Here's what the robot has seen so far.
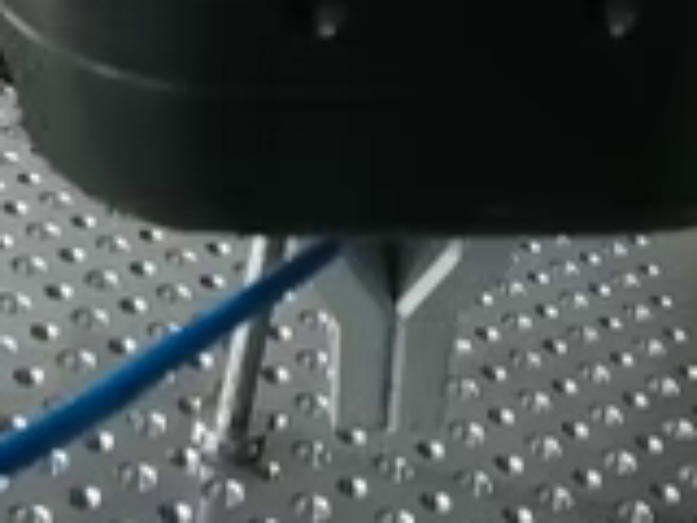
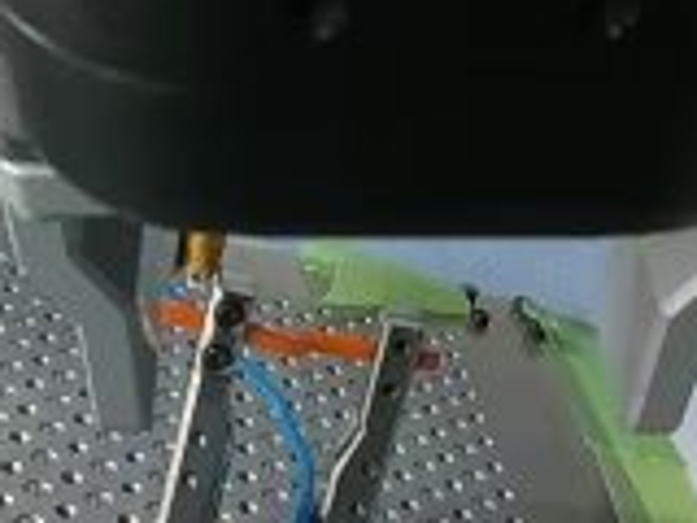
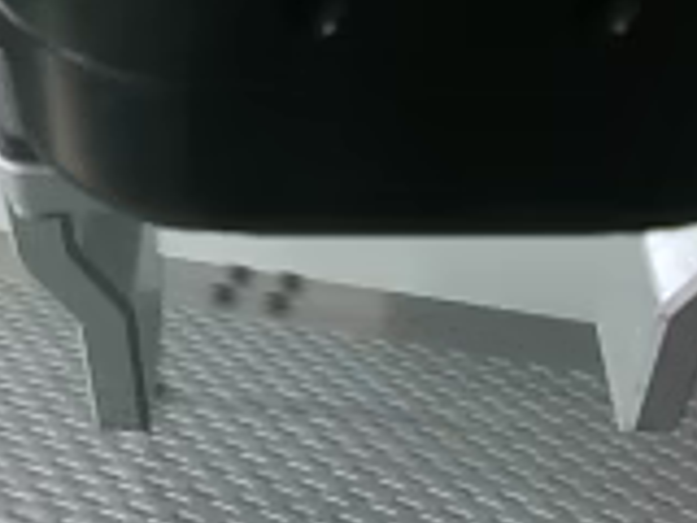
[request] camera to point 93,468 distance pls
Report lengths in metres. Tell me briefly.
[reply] The z-distance from the camera to point 93,468 is 0.540 meters.
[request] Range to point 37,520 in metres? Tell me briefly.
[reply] The range from the camera to point 37,520 is 0.501 meters.
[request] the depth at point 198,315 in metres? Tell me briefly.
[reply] The estimated depth of point 198,315 from the camera is 0.683 meters.
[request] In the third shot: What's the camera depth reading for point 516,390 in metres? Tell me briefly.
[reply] The depth of point 516,390 is 0.631 meters.
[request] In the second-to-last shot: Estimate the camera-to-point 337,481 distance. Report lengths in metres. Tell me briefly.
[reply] The camera is separated from point 337,481 by 0.193 meters.
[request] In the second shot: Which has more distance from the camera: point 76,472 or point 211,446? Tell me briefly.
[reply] Of point 211,446 and point 76,472, the camera is farther from point 76,472.
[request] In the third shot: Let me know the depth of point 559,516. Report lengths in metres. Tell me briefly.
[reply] The camera is separated from point 559,516 by 0.535 meters.
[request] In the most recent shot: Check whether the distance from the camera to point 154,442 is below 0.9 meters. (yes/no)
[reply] Yes
